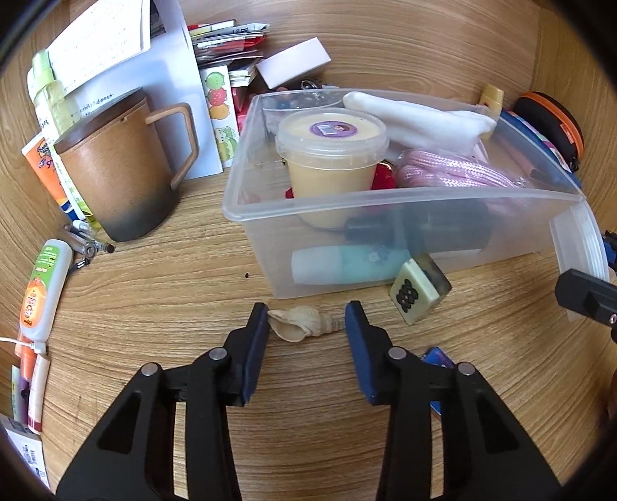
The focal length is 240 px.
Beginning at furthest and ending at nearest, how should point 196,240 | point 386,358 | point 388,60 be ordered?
1. point 388,60
2. point 196,240
3. point 386,358

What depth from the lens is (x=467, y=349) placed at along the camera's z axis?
10.7 cm

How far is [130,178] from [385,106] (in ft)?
0.61

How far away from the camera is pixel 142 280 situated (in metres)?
0.15

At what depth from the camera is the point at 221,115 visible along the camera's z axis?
185 millimetres

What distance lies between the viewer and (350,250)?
0.339ft

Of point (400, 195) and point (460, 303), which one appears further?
point (460, 303)

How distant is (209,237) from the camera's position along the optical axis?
169mm

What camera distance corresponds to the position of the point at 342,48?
0.23 m

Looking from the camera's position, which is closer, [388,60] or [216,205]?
[216,205]

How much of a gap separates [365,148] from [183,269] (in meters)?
0.14

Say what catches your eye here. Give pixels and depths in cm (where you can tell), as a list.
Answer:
- tube (43, 287)
- mug (119, 169): 12.3 cm
- shell (303, 323): 11.4 cm
- bin (385, 200): 7.8 cm
- tile (418, 295): 10.5 cm
- bench (146, 292): 13.9 cm

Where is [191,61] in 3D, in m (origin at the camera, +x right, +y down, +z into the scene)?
(-0.094, -0.152, 0.128)

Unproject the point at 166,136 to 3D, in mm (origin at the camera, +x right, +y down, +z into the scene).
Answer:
(-126, -100, 166)

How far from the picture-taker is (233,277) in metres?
0.15

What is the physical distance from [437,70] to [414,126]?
25.5 cm

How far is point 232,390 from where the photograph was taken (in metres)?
0.07

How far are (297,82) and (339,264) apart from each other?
211 mm
